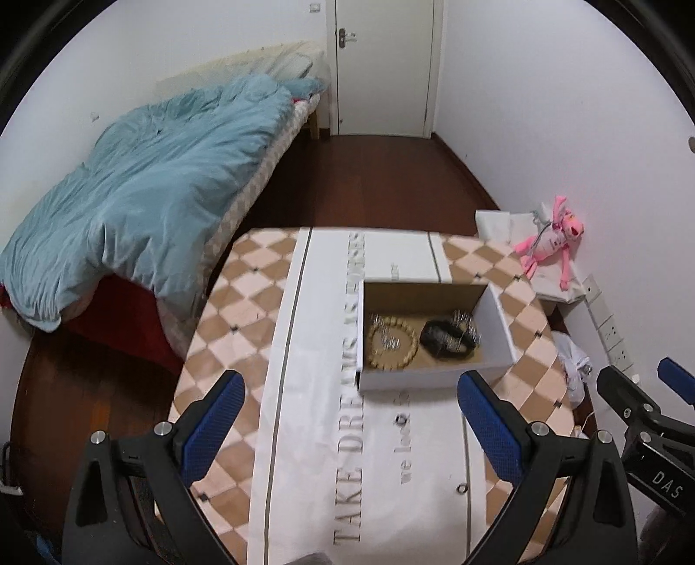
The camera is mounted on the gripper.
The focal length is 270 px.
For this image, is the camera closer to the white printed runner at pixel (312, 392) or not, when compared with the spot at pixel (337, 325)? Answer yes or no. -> Yes.
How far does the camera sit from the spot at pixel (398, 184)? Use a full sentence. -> The spot at pixel (398, 184) appears at a camera distance of 149.5 cm.
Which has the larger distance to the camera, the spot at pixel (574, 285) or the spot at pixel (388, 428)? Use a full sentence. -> Between the spot at pixel (388, 428) and the spot at pixel (574, 285), the one that lies farther from the camera is the spot at pixel (574, 285).
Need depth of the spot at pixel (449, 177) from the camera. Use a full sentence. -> The spot at pixel (449, 177) is at a depth of 161.0 cm.
